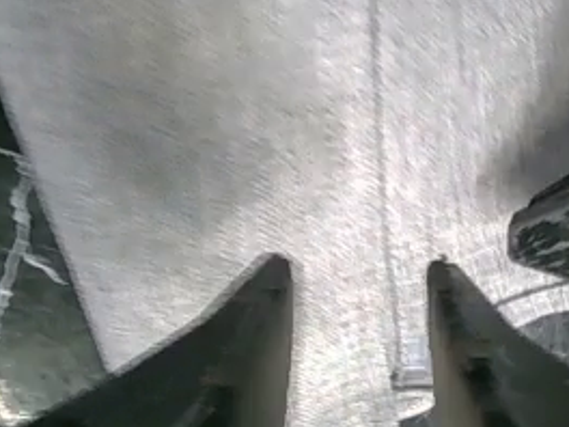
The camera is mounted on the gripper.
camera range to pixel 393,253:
7.7in
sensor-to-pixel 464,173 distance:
7.6in
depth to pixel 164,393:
3.5in
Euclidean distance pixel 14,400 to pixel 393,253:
3.6in
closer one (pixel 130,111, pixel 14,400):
Pixel 130,111
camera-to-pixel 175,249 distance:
7.0in
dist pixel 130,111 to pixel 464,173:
3.1in
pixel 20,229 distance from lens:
6.8in
